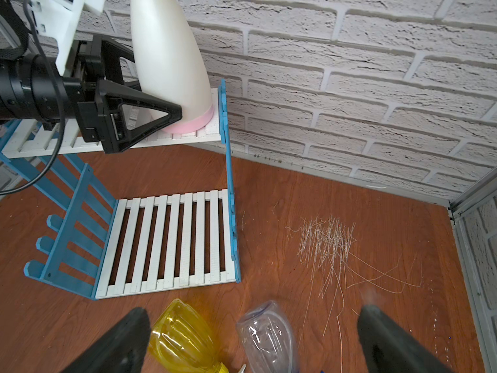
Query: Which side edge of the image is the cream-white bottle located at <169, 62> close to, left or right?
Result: Left
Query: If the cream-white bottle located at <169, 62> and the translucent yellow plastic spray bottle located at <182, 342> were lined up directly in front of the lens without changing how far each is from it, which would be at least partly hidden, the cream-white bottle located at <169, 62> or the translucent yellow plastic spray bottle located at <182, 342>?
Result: The translucent yellow plastic spray bottle
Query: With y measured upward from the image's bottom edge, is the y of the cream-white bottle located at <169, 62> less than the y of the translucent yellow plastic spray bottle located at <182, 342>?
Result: No
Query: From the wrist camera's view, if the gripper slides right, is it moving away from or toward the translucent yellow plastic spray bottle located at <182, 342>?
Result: Away from
